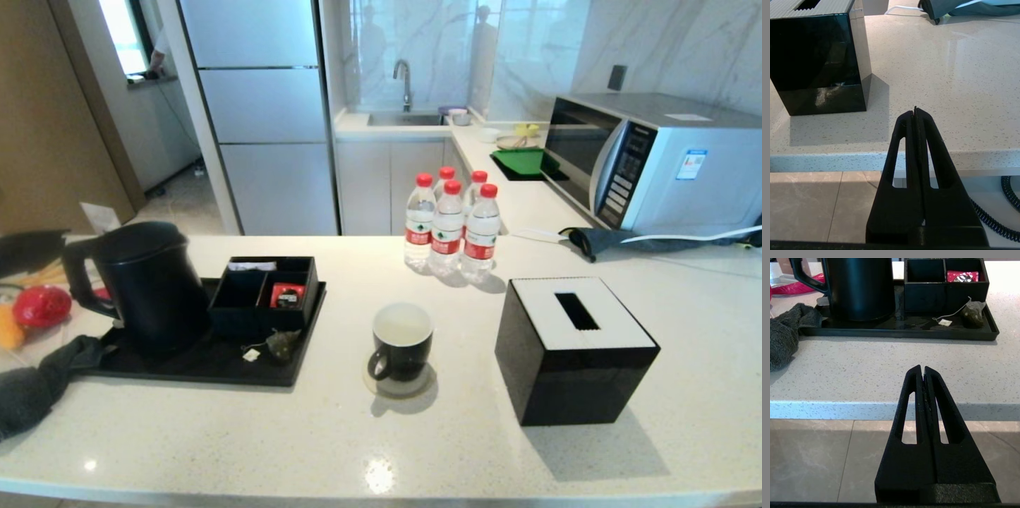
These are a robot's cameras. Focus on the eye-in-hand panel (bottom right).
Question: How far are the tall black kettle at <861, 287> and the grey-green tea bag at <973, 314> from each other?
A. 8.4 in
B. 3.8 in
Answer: A.

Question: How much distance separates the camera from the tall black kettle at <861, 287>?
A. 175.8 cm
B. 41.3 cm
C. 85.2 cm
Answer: B.

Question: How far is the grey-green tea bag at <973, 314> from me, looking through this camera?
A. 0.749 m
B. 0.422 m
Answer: B.

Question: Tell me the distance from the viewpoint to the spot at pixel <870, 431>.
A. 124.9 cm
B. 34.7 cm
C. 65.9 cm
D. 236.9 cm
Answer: A.

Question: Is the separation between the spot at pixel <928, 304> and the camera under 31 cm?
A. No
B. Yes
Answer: A.

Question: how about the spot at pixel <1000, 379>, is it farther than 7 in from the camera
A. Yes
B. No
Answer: A.

